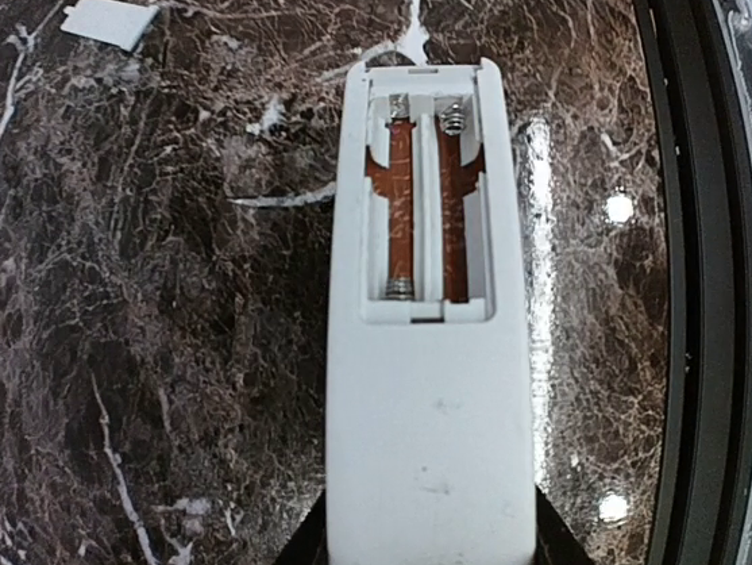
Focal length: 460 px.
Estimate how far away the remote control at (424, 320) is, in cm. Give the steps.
Actual size ≈ 3.5 cm
Edges: (328, 320), (527, 320)
Apparent size = 527 - 328 = 199 px
Depth = focal length * actual size / apparent size = 460 * 3.5 / 199 = 8.1 cm
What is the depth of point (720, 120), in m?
0.19
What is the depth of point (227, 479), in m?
0.16
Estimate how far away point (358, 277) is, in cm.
8.2
